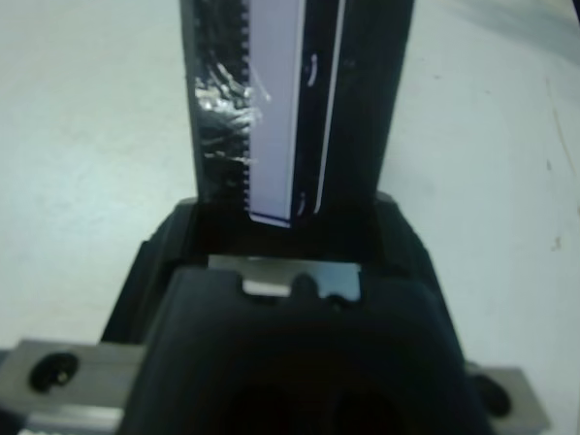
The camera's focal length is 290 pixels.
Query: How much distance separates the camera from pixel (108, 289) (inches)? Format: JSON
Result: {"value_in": 3.7}
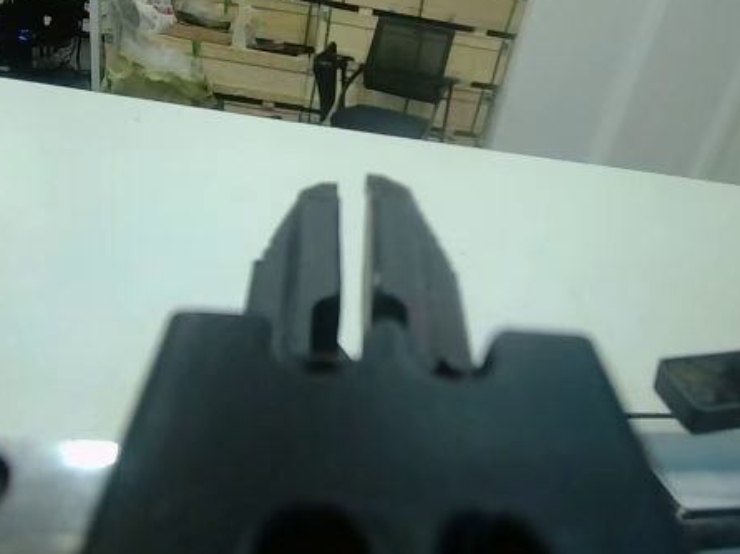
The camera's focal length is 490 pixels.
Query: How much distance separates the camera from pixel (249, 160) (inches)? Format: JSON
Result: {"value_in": 19.8}
